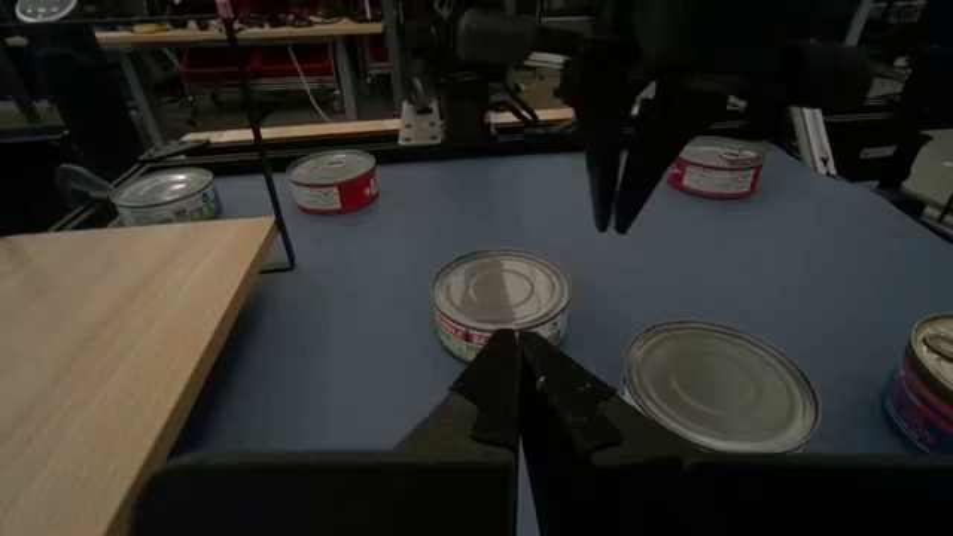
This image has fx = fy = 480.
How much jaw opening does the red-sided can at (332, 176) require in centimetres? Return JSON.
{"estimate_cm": 7.8}
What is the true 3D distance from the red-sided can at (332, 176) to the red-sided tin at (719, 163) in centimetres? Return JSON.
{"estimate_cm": 36.1}
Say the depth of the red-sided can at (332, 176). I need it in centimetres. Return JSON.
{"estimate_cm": 44.8}
